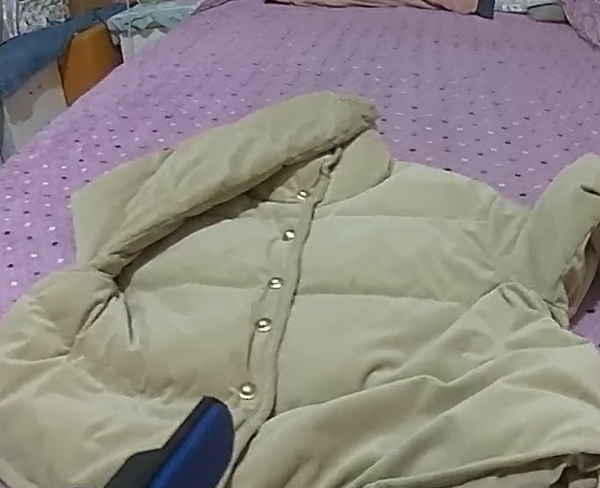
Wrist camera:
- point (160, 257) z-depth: 21.8 in
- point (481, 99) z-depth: 35.0 in
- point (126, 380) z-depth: 16.3 in
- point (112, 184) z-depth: 25.1 in
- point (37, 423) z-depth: 13.4 in
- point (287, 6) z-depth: 60.6 in
